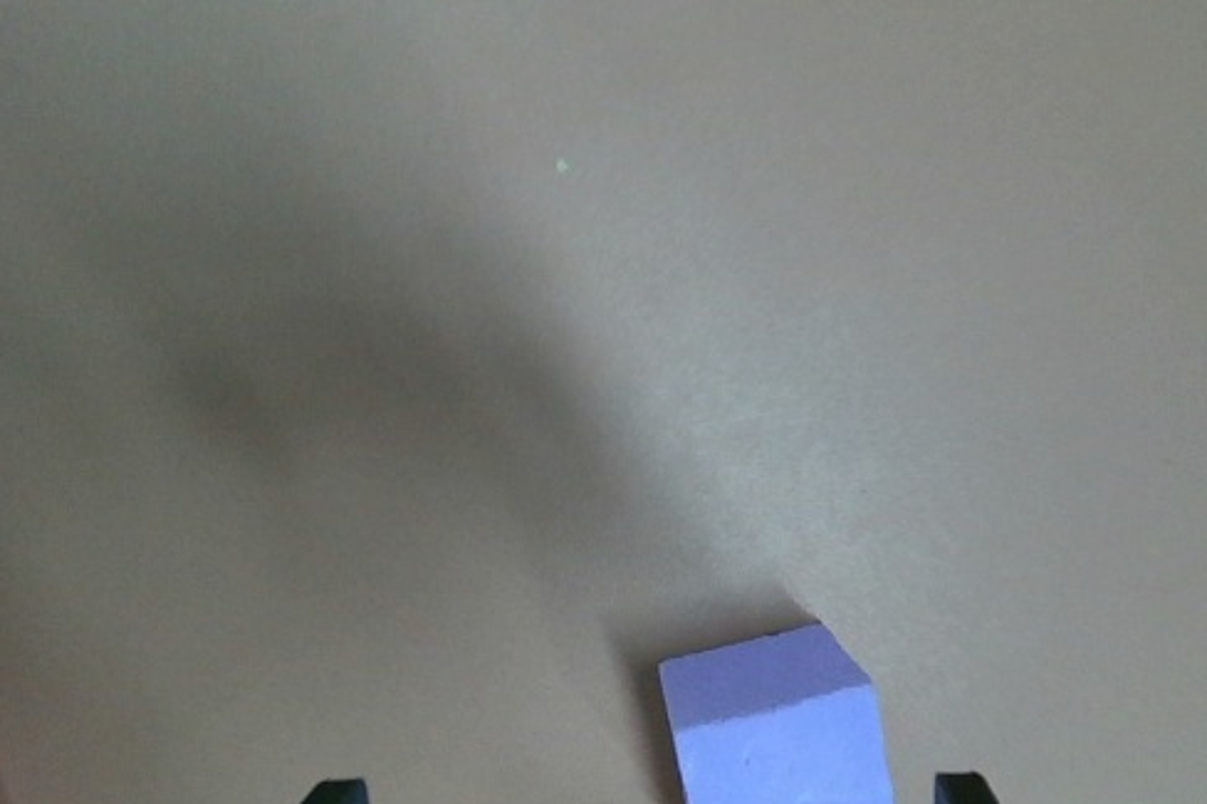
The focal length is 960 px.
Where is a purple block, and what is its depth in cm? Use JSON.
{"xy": [775, 721], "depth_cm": 26.4}
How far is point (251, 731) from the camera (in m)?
0.298
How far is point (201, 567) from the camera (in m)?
0.292
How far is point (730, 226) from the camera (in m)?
0.306
